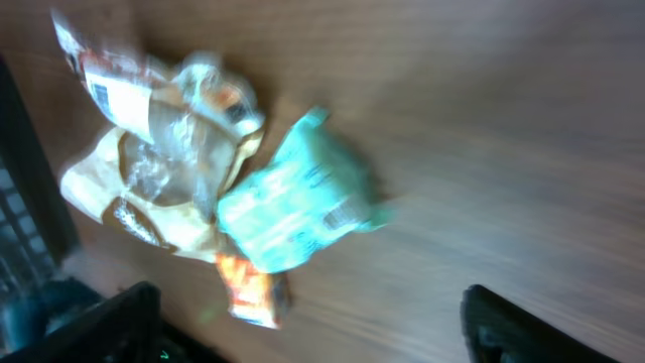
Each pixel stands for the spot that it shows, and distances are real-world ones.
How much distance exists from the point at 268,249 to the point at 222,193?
54mm

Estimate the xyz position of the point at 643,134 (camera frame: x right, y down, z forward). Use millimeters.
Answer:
(131, -18, 132)

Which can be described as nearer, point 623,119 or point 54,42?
point 623,119

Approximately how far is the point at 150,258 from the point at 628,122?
0.463 m

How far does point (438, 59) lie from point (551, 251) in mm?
115

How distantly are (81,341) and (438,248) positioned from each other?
0.184 m

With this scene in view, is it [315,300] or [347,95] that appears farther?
[315,300]

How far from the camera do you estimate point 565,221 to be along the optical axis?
0.159 metres

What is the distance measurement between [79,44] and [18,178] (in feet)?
1.087

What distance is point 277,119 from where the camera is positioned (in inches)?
8.70

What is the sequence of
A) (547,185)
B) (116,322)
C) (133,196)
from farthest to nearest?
(133,196) → (547,185) → (116,322)

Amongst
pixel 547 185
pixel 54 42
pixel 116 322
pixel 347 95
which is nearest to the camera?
pixel 116 322

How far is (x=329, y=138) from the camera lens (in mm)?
201

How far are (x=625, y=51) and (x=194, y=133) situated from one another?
216 millimetres

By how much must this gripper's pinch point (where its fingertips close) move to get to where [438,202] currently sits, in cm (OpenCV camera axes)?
(6.9, -2.2, 9.4)

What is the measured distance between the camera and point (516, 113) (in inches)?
5.93

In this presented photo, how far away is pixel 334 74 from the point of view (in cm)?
18.7

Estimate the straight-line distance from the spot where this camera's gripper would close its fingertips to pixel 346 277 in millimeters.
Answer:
165

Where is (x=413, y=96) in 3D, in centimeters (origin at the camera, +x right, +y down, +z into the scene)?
(4.9, -4.4, 17.1)

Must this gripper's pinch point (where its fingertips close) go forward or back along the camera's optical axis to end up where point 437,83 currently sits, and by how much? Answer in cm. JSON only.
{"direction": "forward", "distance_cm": 6.7}

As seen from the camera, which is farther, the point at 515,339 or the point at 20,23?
the point at 20,23

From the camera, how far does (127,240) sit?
0.429 meters

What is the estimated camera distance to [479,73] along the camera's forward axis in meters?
0.151

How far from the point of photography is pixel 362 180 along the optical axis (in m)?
0.199

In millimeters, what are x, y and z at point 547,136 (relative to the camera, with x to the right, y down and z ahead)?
(104, -20, 148)

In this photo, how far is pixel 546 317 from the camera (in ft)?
0.607

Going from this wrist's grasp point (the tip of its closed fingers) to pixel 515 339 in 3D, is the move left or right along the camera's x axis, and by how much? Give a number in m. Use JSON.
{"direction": "right", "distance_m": 0.045}
